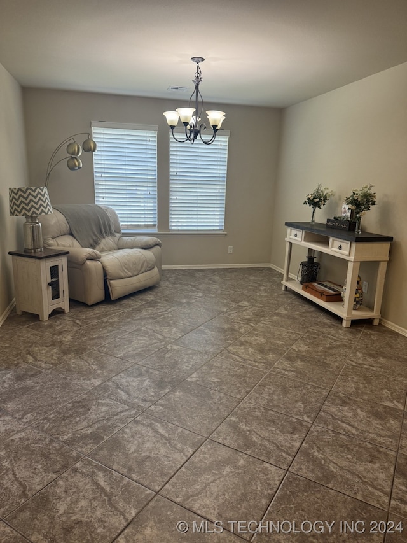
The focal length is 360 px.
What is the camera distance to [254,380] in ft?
8.38

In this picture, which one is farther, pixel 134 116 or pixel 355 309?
pixel 134 116

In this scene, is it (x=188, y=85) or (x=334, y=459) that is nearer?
(x=334, y=459)

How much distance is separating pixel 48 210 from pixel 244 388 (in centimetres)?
257

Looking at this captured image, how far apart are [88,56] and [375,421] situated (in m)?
3.82

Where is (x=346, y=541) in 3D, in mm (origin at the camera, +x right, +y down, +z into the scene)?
(554, 1041, 1399)

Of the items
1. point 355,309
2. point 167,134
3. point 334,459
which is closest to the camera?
point 334,459

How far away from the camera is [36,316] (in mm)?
3652

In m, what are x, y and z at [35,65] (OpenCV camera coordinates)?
(-1.75, -2.13, 3.77)

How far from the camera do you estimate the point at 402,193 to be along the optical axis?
3.40 meters

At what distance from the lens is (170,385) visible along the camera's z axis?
2451mm

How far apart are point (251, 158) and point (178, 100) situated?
1.41m

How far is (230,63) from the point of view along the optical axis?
3.51 m

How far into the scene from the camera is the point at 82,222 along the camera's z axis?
4.46 meters

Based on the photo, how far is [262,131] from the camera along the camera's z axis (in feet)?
18.7

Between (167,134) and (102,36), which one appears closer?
(102,36)

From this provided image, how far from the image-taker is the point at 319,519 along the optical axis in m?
1.48

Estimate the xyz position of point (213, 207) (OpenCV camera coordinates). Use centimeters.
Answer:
(16, -103, 581)

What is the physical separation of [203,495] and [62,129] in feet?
16.0

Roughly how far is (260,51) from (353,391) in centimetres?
284

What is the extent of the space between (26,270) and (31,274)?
0.25 ft

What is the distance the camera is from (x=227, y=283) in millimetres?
5102

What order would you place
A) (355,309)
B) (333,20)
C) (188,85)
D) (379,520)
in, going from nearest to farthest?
(379,520) → (333,20) → (355,309) → (188,85)
